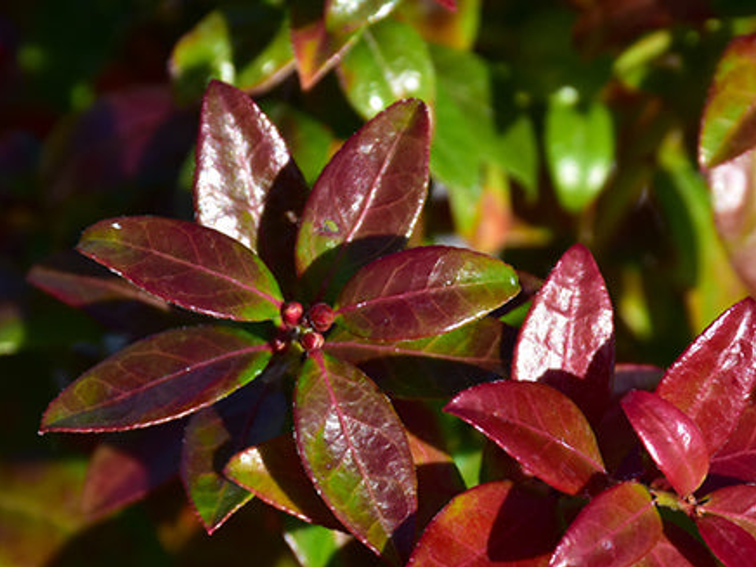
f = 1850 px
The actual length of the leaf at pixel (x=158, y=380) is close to 4.0 cm.
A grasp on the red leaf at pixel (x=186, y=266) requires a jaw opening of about 1.4 cm.
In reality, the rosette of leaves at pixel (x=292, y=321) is 7.9 cm wide.
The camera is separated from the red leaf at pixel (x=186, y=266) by 31.3 cm.
